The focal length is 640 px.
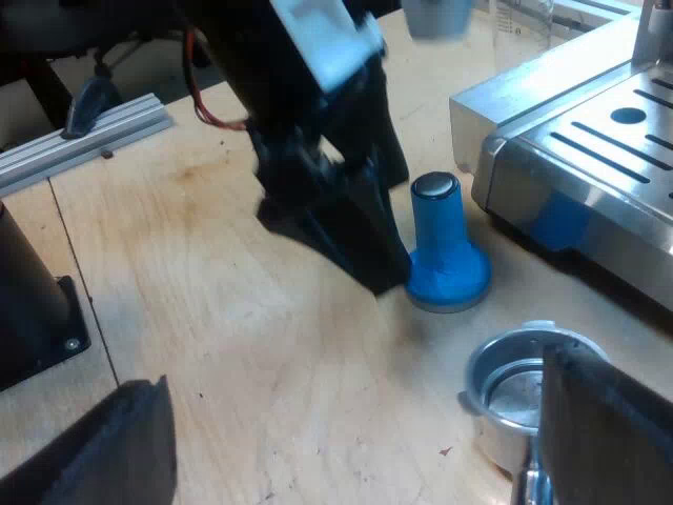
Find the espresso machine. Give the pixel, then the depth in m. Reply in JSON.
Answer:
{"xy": [589, 147], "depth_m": 0.346}

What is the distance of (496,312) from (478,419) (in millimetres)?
69

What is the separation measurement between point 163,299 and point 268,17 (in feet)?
0.707

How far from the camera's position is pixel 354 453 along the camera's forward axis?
0.983 feet

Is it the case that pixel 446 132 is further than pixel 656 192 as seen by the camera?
Yes

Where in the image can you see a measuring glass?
(523, 21)

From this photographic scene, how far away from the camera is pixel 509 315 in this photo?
1.130 feet

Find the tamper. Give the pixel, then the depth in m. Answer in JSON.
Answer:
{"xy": [447, 247], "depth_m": 0.338}

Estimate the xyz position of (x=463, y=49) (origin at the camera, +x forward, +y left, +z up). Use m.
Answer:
(0.596, -0.108, 0.197)

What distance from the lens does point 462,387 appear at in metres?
0.315

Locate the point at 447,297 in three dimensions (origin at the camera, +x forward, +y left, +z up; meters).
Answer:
(0.343, -0.054, -0.018)

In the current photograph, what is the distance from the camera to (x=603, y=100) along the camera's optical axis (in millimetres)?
378

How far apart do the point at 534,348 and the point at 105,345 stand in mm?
252

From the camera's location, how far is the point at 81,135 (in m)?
0.564

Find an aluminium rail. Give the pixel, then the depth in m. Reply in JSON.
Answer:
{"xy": [126, 123], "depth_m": 0.572}

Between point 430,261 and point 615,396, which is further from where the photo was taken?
point 430,261

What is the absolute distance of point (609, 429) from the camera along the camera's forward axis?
0.088 metres

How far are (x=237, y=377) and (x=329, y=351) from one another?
0.052m

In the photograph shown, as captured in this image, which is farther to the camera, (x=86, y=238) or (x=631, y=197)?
(x=86, y=238)

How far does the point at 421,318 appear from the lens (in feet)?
1.164

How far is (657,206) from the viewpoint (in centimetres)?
30.2
